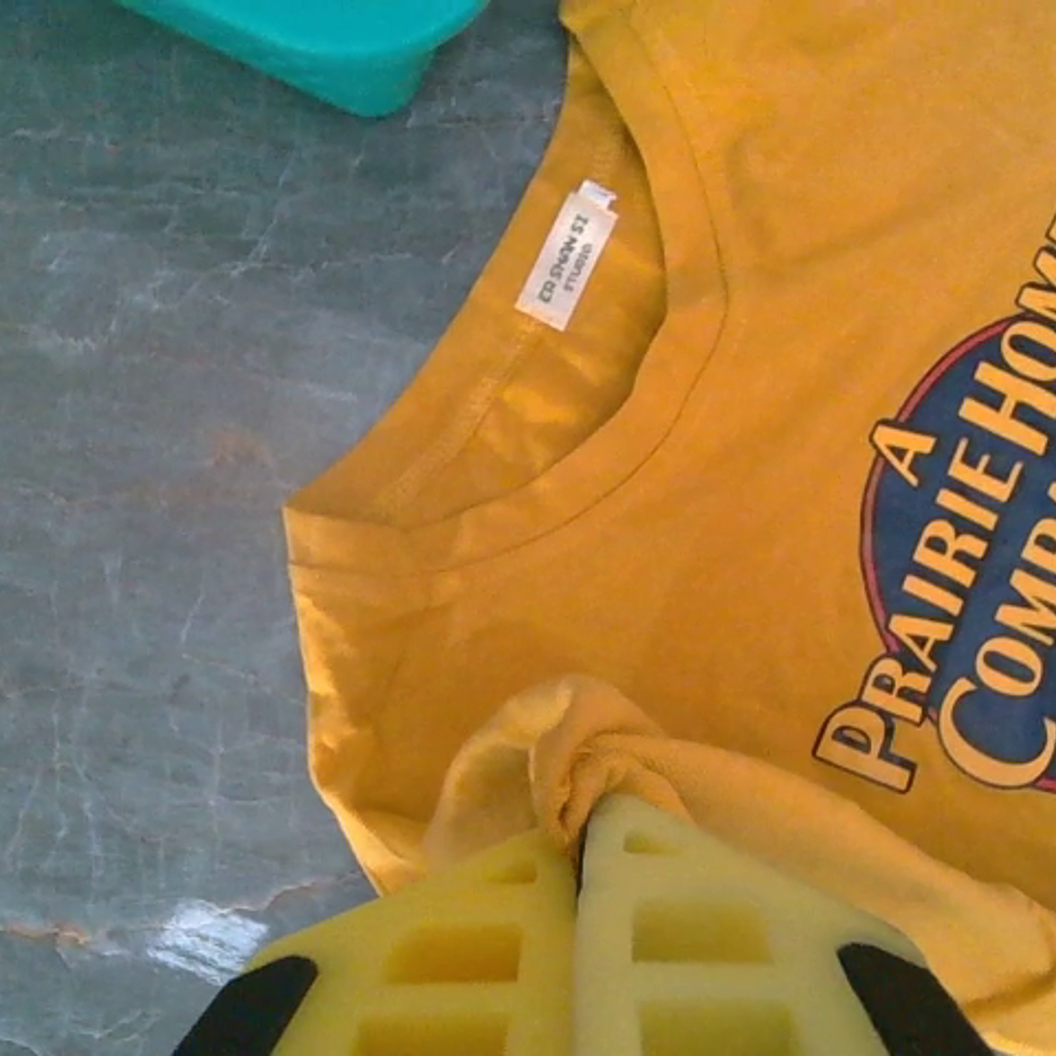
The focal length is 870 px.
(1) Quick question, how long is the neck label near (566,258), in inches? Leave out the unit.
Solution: 2
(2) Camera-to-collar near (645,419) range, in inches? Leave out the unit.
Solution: 10
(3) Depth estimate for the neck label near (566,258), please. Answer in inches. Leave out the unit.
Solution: 11
